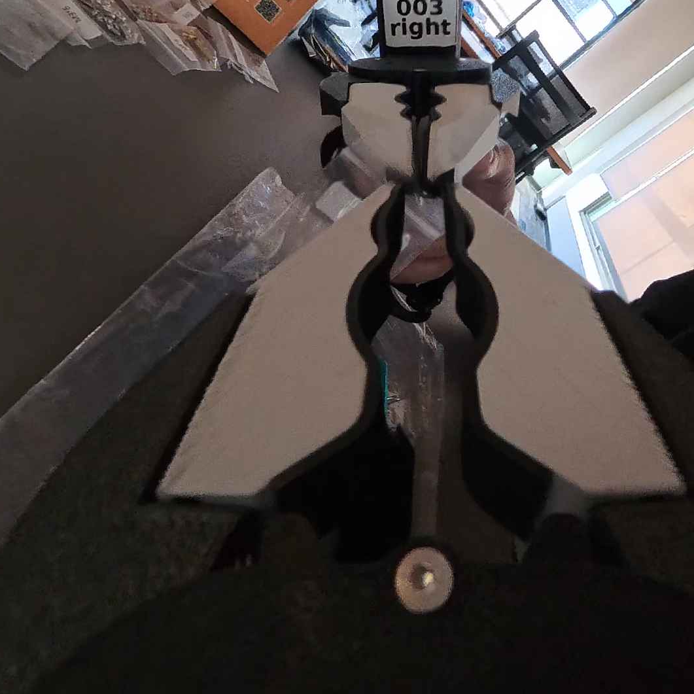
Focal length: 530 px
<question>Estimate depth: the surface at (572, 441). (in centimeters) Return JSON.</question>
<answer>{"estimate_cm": 6.9}</answer>
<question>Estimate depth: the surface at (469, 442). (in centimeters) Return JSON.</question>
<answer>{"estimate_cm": 8.5}</answer>
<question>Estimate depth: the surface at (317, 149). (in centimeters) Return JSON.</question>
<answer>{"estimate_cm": 40.4}</answer>
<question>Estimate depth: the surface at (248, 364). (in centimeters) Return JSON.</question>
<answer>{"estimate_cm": 8.6}</answer>
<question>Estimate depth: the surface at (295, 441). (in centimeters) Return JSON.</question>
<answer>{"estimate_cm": 7.5}</answer>
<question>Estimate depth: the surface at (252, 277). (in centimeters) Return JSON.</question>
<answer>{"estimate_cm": 27.4}</answer>
